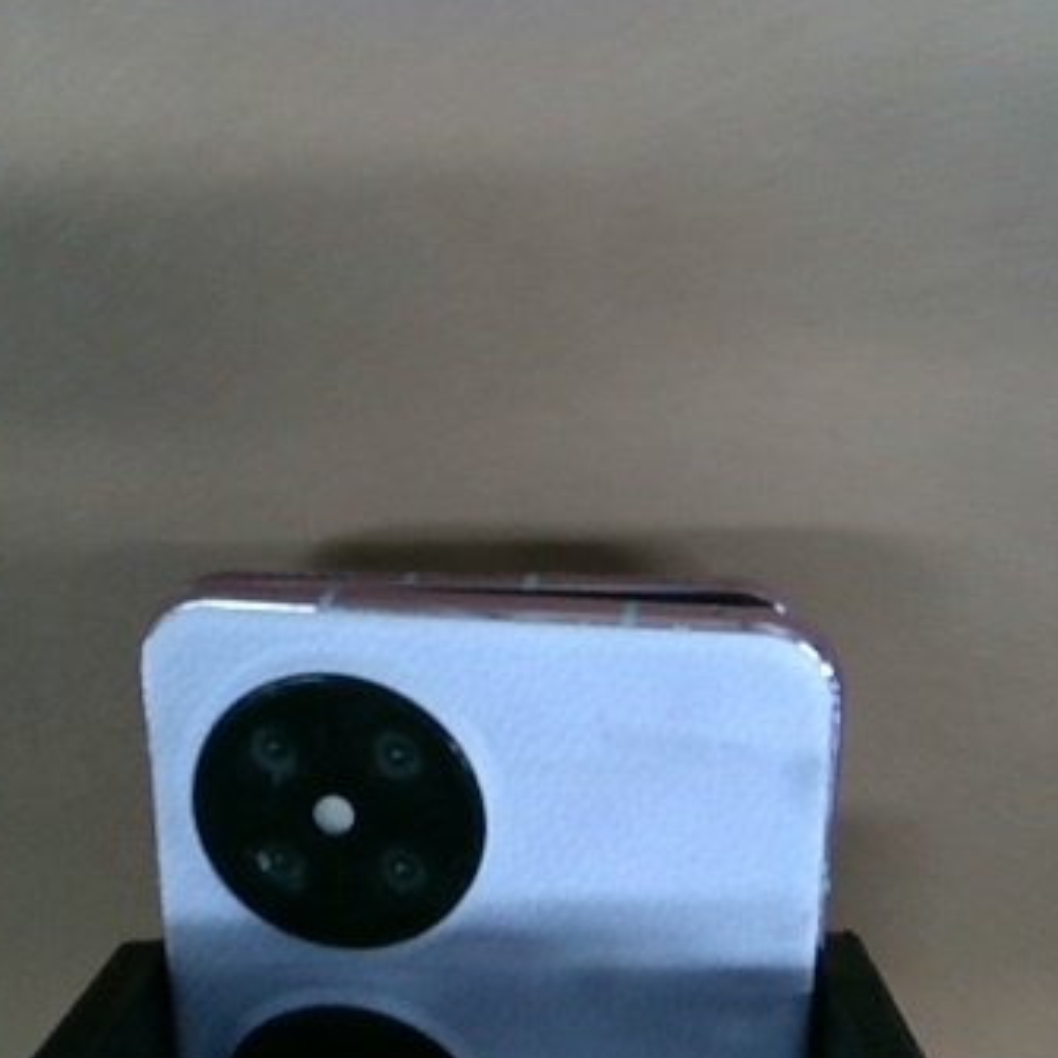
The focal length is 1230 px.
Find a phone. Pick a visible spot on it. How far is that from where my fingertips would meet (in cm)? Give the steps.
Where the fingertips would meet: pixel (492, 971), depth ≈ 16.4 cm
Phone: pixel (491, 829), depth ≈ 12.8 cm
Ahead = object depth - fingertip depth = 12.8 - 16.4 = -3.6 cm
Right of the fingertips ≈ 0.2 cm
Down from the fingertips ≈ -2.8 cm
Distance = √(ahead² + right² + down²) = √((-3.6)² + 0.2² + (-2.8)²) = 4.6 cm
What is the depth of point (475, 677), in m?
0.12
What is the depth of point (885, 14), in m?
0.14
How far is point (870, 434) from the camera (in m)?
0.16
